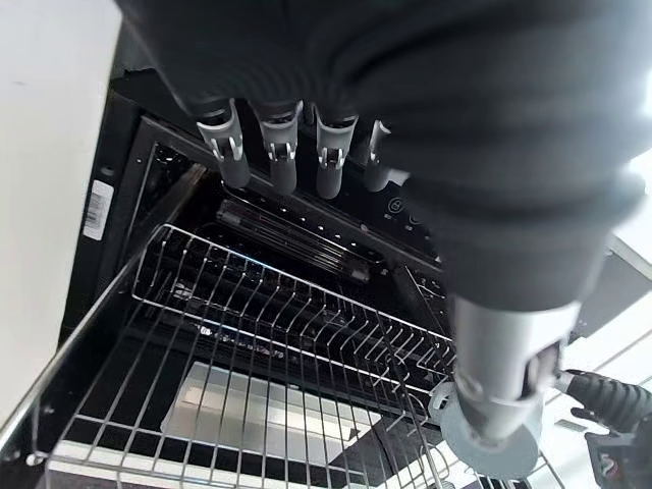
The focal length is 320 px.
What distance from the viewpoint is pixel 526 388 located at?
0.074 m

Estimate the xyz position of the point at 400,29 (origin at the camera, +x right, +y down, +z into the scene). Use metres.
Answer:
(0.010, -0.034, 0.046)

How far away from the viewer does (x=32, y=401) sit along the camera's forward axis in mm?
171

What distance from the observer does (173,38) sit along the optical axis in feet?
0.212

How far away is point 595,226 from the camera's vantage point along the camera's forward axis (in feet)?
0.173

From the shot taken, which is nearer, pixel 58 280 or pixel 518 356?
pixel 518 356

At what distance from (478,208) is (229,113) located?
100 mm

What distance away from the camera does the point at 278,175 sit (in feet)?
0.541

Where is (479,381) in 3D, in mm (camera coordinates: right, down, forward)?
(36, 29, 78)

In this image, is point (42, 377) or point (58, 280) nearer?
point (42, 377)

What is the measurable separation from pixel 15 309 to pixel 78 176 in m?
0.186

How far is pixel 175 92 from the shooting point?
0.271 feet

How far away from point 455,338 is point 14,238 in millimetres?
393

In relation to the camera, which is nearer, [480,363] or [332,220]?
[480,363]

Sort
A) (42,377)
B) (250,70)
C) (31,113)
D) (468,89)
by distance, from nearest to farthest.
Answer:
1. (468,89)
2. (250,70)
3. (42,377)
4. (31,113)

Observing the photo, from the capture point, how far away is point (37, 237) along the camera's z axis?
0.296 meters

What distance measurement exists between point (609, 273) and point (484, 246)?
1.320 feet

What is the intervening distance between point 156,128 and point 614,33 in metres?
0.287

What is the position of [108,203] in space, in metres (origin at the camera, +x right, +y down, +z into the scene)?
(-0.199, -0.054, 0.284)

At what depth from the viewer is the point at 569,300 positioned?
0.200 feet

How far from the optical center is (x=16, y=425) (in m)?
0.162

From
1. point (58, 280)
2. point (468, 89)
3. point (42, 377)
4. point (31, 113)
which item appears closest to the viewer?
point (468, 89)

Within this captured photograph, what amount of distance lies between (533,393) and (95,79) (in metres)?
0.317
